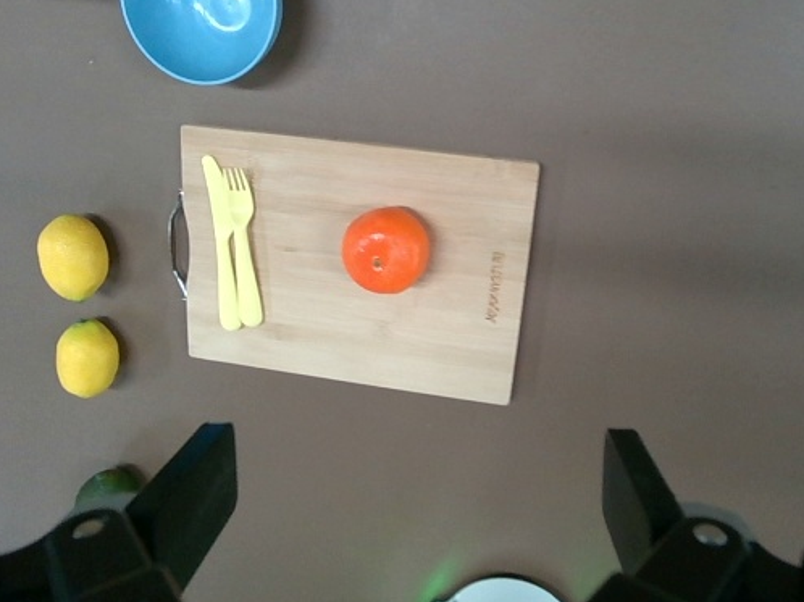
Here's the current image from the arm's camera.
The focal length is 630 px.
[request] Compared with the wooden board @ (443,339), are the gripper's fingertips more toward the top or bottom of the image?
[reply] bottom
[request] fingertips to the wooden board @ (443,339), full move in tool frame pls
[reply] 0.7 cm to the left / 8.5 cm down / 43.1 cm forward
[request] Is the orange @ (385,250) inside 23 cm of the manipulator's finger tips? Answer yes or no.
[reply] no
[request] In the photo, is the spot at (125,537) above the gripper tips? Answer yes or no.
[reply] no
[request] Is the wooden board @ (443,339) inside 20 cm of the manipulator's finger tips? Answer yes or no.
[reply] no
